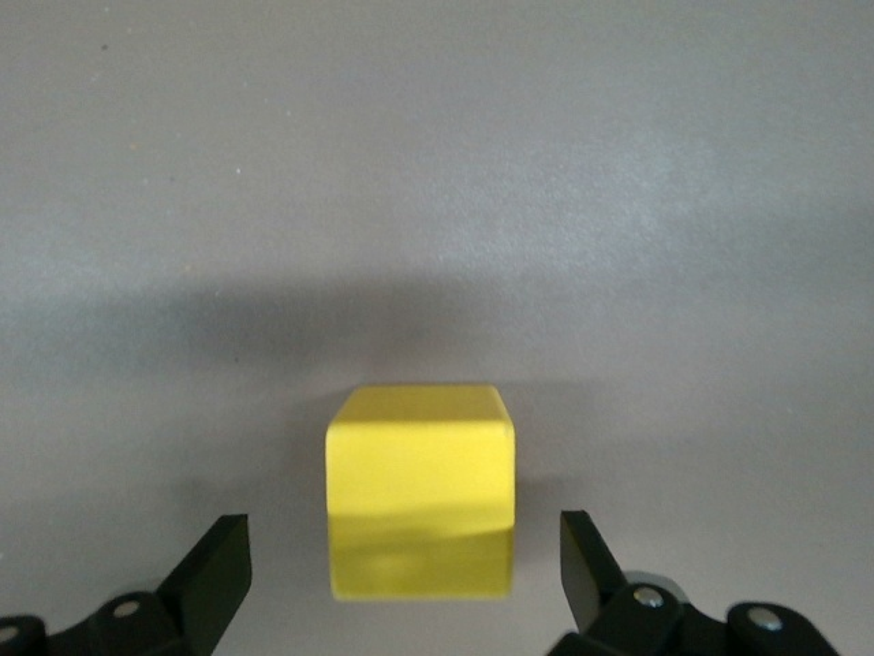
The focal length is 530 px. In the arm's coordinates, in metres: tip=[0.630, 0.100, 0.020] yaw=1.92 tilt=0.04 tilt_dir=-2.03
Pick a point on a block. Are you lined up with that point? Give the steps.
Block: pixel (421, 488)
Going straight down, the gripper lands at: (405, 522)
Offset right in the picture ≈ 0.007 m
Offset up in the picture ≈ 0.021 m
Picture right, in the arm's axes = (cos(yaw), sin(yaw)) = (cos(1.92), sin(1.92)) = (-0.342, 0.940)
Picture up, in the arm's axes = (-sin(yaw), cos(yaw)) = (-0.940, -0.342)
Move = offset right * picture right + offset up * picture up = 0.007 * (-0.342, 0.940) + 0.021 * (-0.940, -0.342) = (-0.022, -0.001) m
Target = tip + move = (0.630, 0.100) + (-0.022, -0.001) = (0.608, 0.099) m
Distance to move = sqrt((-0.022)^2 + (-0.001)^2) = 0.022 m
Lined up (within 0.02 m)? 0.022 >= 0.02, so no
